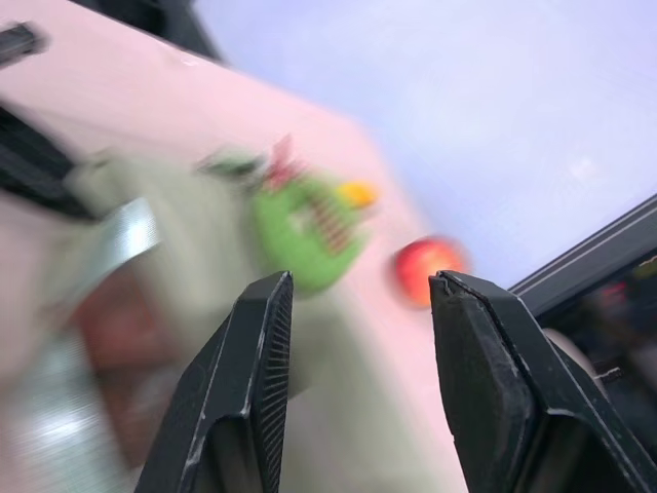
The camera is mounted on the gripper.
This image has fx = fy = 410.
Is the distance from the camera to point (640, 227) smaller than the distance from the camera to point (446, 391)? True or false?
False.
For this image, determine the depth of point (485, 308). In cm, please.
7.5
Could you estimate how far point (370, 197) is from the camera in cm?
55.8
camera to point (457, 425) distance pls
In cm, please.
7.6
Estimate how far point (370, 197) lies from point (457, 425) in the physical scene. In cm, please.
49.3
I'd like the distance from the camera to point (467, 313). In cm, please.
7.4
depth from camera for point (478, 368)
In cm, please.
6.7
